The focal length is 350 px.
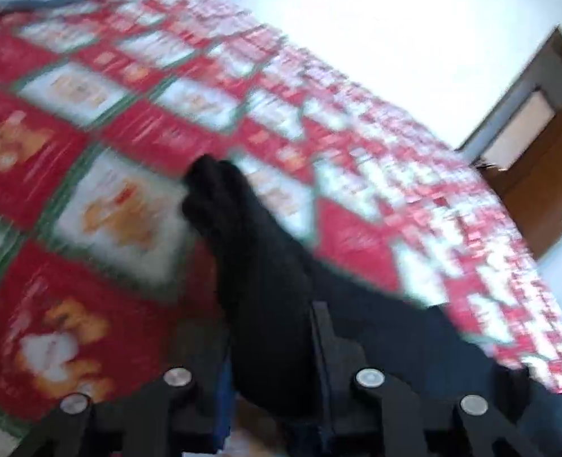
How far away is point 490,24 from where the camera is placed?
1885 mm

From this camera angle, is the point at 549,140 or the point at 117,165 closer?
the point at 117,165

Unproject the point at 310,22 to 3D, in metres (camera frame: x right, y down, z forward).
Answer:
(0.206, -1.370, 2.015)

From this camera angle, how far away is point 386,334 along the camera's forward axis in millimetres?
223

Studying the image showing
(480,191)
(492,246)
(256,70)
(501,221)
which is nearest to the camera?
(256,70)

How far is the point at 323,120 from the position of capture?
1.856 feet

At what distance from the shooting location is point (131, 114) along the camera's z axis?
0.26m

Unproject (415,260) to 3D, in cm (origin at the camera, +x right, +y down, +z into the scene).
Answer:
(15.1, 3.6, 36.9)

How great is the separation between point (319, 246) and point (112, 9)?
516mm

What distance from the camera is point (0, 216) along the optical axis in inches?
5.68

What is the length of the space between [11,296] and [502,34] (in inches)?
116.29

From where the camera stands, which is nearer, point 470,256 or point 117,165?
point 117,165

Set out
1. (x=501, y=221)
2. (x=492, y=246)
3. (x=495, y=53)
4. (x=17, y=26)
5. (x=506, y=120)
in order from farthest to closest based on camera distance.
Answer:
(x=506, y=120), (x=495, y=53), (x=501, y=221), (x=492, y=246), (x=17, y=26)

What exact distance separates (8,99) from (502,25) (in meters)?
2.89

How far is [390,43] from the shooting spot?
2.08 m

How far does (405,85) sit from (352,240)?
7.784 ft

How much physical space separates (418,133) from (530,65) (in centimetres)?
194.5

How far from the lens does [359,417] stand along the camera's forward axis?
0.220 feet

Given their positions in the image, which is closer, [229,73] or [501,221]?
[229,73]

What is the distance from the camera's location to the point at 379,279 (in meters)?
0.29

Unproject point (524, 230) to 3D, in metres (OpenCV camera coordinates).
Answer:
(2.099, 0.025, 2.450)

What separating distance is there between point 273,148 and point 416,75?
2337mm

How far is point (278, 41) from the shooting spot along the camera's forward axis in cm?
100.4
